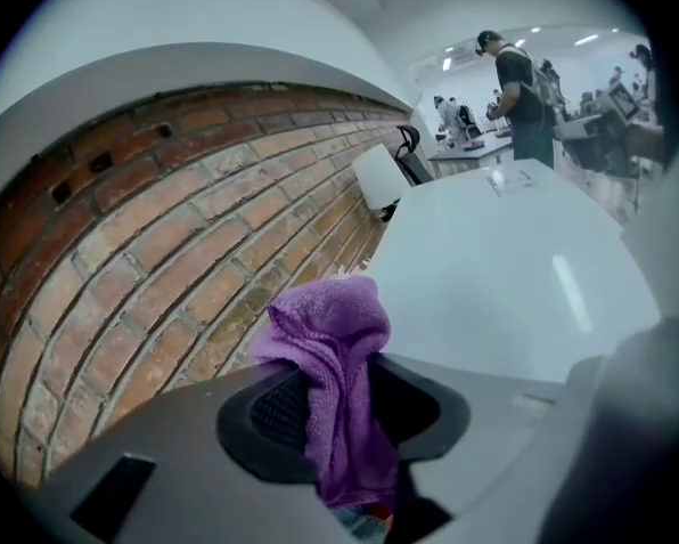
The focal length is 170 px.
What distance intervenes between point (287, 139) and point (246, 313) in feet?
1.389

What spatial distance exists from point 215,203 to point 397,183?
476 mm

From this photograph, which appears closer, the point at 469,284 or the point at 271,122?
the point at 469,284

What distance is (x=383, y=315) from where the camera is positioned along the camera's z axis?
0.094 metres

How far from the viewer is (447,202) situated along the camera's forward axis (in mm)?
235

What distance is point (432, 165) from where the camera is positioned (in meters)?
1.718

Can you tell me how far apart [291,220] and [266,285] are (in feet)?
0.502

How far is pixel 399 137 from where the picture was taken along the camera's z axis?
1218 millimetres

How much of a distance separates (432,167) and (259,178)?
220.7 centimetres

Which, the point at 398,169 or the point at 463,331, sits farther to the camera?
the point at 398,169

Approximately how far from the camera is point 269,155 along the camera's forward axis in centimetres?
32.7

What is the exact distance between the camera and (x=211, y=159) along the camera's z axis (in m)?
0.234

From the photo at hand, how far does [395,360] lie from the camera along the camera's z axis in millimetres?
81

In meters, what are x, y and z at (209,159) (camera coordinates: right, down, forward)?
(-0.234, -0.203, 0.231)

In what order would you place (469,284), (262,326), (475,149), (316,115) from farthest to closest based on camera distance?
(475,149) > (316,115) > (262,326) > (469,284)

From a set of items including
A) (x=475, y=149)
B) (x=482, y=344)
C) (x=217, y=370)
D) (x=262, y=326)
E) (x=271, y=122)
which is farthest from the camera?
(x=475, y=149)

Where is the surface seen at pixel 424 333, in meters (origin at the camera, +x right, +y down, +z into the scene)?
(0.068, 0.050, 0.127)

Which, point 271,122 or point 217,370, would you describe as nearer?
point 217,370

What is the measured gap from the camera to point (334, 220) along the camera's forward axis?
0.473 meters

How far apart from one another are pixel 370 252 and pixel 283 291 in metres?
0.367

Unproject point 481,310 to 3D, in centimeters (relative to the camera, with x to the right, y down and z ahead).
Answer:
(10.8, 3.0, 10.9)

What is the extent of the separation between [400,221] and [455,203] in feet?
0.294

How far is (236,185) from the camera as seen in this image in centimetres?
27.3
